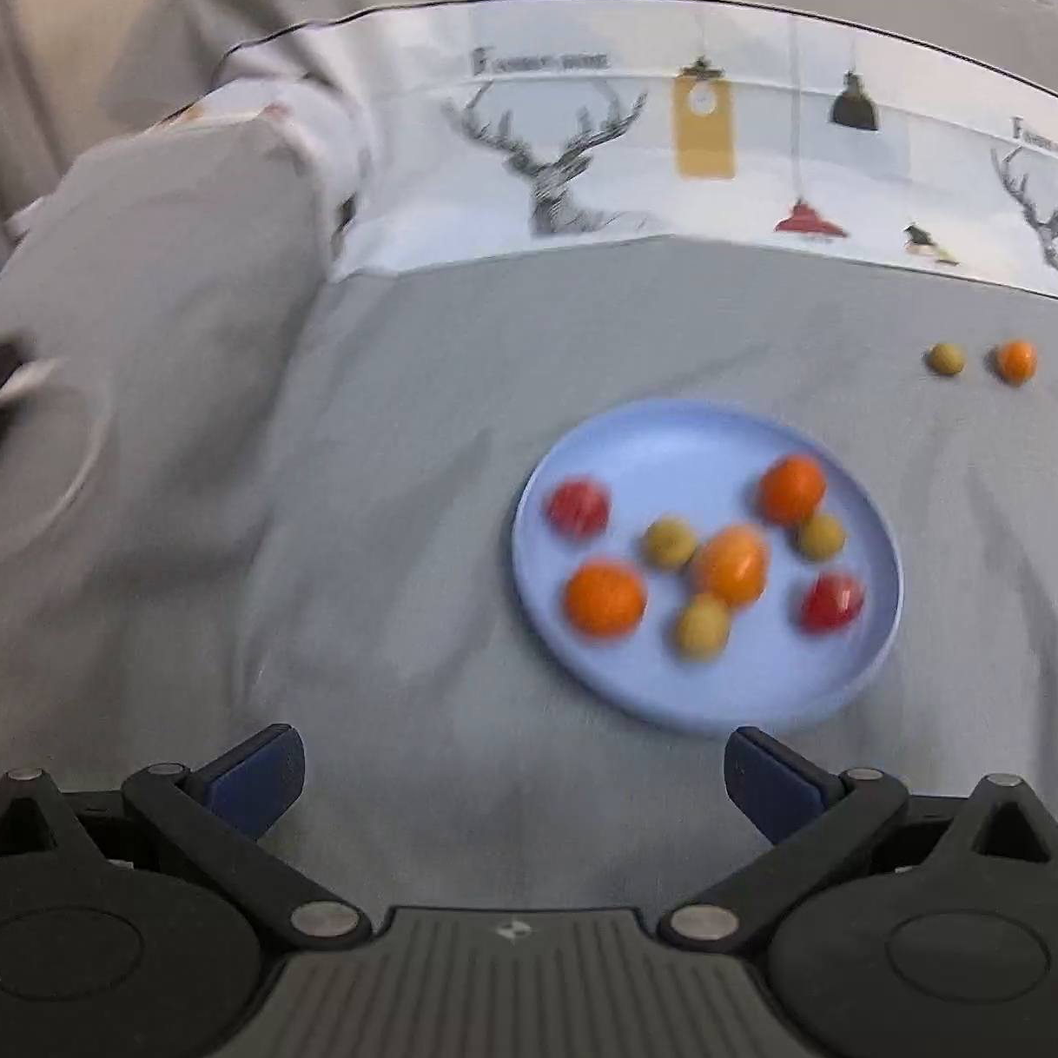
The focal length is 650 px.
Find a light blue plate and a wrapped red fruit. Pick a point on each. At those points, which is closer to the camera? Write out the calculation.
Light blue plate: pixel (710, 699), depth ≈ 28.3 cm
Wrapped red fruit: pixel (576, 507), depth ≈ 32.0 cm
Comparison: 28.3 < 32.0
Answer: light blue plate
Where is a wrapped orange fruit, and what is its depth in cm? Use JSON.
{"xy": [730, 565], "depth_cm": 29.0}
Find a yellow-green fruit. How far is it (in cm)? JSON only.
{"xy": [945, 360], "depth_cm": 40.5}
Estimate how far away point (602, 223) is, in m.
0.536
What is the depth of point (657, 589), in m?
0.316
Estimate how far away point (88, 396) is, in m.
0.205
